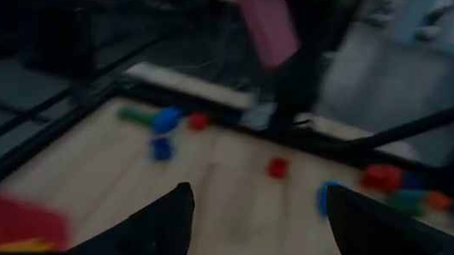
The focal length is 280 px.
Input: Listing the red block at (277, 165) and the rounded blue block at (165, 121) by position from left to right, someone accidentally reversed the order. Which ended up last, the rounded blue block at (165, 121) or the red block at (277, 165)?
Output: The rounded blue block
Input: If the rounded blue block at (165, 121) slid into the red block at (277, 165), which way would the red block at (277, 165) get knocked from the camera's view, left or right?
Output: Right
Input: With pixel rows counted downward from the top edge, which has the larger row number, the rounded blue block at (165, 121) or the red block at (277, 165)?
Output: The red block
